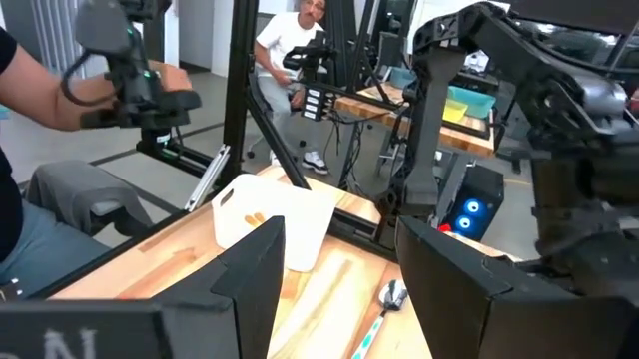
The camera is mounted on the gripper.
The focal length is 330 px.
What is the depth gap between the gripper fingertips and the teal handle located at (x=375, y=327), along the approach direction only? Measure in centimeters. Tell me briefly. Close to 26.4cm.
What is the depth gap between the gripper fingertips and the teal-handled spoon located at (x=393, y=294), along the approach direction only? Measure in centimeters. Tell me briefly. Close to 31.8cm.
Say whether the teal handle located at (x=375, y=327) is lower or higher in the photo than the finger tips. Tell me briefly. The teal handle located at (x=375, y=327) is lower in the photo.
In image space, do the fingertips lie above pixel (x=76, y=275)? Yes.
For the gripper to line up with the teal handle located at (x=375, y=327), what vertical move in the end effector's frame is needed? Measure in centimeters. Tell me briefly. Looks like 31.2cm down.
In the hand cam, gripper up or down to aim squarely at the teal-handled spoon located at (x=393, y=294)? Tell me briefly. Down, in the camera frame.
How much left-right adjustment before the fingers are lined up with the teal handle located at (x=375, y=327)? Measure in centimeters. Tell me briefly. Best guess: 7.3cm to the right.
